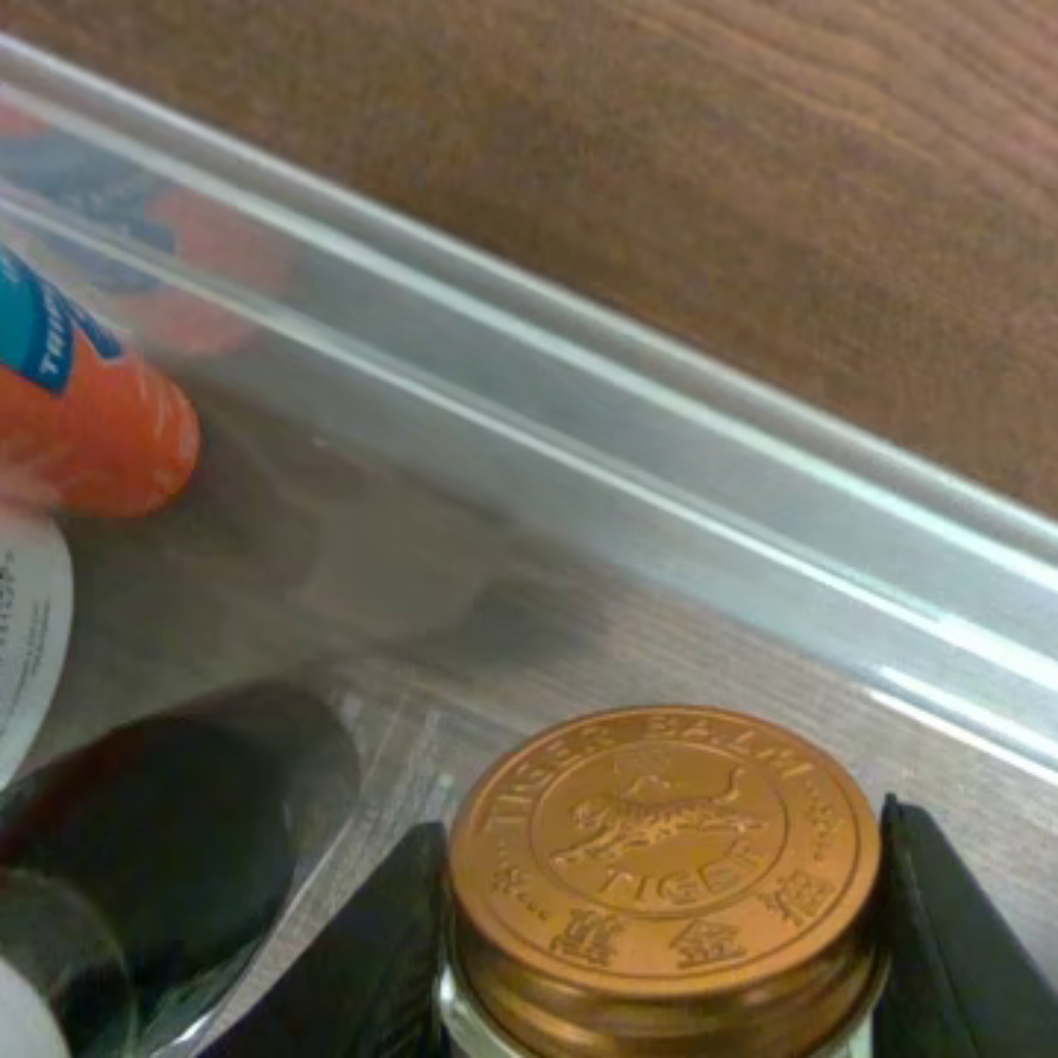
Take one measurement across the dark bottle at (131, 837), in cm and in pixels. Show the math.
Physical size ~ 3.2 cm
Edge pixels: (37, 773), (269, 933)
Size in the image = sqrt((269 - 37)**2 + (933 - 773)**2) = 282 px
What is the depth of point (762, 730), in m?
0.090
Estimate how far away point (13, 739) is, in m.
0.147
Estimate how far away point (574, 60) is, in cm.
18.6
